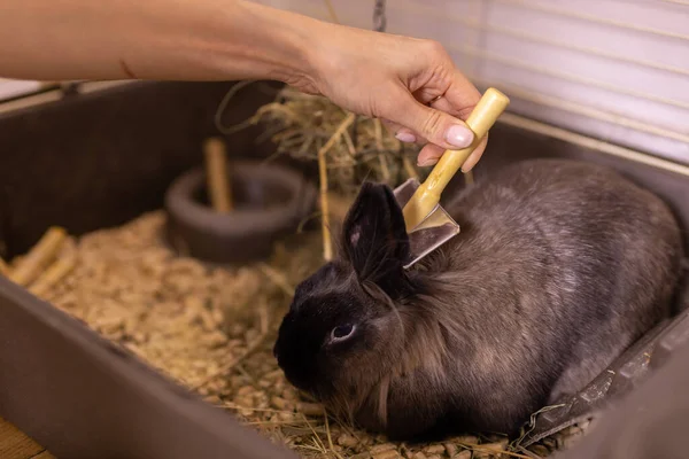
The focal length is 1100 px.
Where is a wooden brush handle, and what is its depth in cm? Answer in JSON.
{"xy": [454, 158], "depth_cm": 85.7}
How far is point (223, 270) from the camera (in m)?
1.22
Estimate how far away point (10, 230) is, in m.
1.18
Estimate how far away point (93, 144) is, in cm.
122.7
